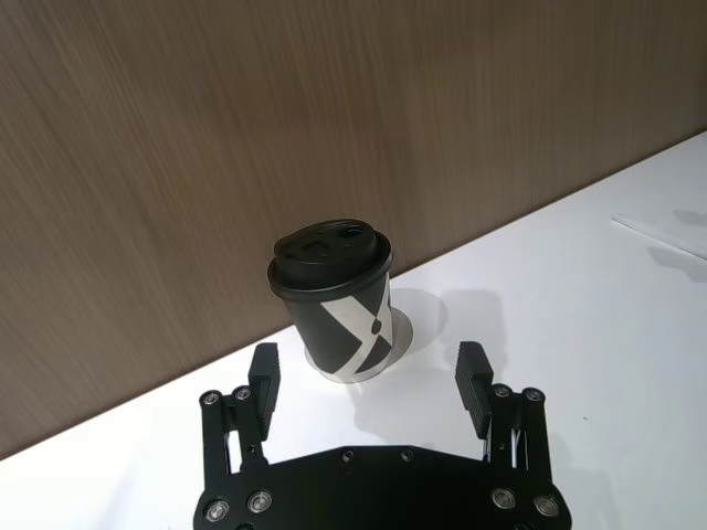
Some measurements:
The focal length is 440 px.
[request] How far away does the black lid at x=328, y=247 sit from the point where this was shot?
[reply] 0.289m
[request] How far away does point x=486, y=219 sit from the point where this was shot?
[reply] 0.464m
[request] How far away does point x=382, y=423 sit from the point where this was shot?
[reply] 0.286m
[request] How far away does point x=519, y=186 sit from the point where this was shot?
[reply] 0.467m
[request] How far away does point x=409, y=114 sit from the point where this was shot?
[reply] 0.378m
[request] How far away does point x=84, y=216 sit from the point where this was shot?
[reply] 0.301m
